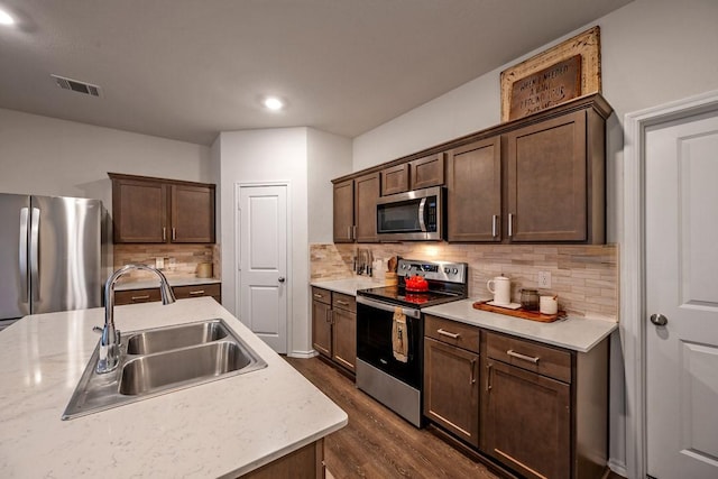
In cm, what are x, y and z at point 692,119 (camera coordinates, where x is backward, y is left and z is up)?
(-168, -179, 64)

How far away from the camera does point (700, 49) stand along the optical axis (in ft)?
5.37

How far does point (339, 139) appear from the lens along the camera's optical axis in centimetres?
413

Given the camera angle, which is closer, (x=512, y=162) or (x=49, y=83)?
(x=512, y=162)

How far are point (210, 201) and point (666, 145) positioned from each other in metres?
4.44

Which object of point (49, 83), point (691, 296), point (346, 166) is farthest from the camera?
point (346, 166)

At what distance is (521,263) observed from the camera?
7.76 feet

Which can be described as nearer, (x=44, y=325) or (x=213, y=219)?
(x=44, y=325)

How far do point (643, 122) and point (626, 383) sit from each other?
1529 millimetres

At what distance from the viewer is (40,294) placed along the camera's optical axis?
281cm

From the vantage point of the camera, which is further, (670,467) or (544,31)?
(544,31)

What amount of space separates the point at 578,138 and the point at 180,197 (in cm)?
417

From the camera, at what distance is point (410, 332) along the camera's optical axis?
7.66ft

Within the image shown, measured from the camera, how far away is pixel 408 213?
2.84m

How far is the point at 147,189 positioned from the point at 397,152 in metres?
3.05

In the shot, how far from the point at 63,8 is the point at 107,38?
0.93 feet

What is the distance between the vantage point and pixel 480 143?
2295 millimetres

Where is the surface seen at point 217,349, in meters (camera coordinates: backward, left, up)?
(-1.55, 0.70, -0.54)

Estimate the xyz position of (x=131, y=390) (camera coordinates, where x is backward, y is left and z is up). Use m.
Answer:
(-1.31, 0.95, -0.63)

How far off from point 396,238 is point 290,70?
1.72 metres

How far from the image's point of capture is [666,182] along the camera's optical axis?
176 centimetres

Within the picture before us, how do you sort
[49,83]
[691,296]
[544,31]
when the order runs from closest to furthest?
[691,296]
[544,31]
[49,83]

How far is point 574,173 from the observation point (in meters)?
1.81
